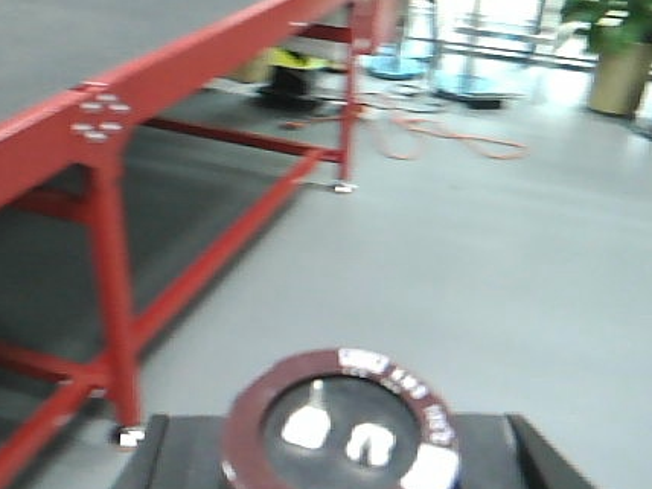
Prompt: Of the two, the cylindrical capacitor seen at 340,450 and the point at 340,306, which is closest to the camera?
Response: cylindrical capacitor seen at 340,450

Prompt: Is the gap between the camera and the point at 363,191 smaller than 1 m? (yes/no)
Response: No

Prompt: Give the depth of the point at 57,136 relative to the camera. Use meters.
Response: 1.17

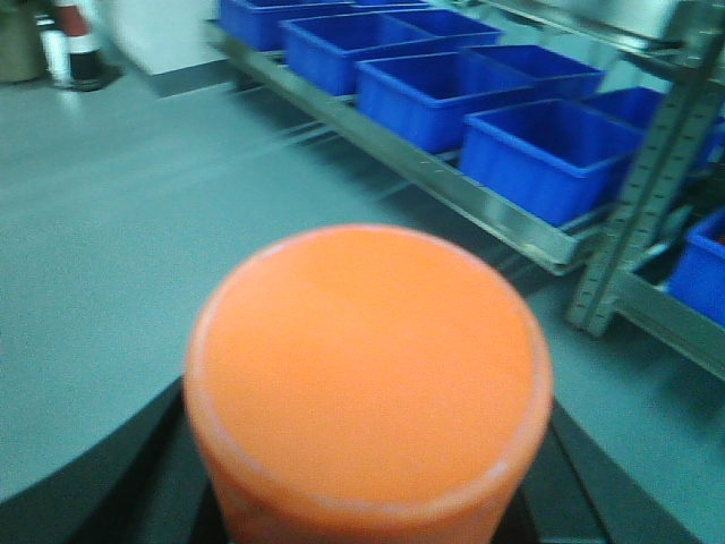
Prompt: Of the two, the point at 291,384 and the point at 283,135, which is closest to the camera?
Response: point at 291,384

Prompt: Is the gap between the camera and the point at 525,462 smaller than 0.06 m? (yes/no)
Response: No

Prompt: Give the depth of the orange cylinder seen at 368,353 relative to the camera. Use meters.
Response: 0.08

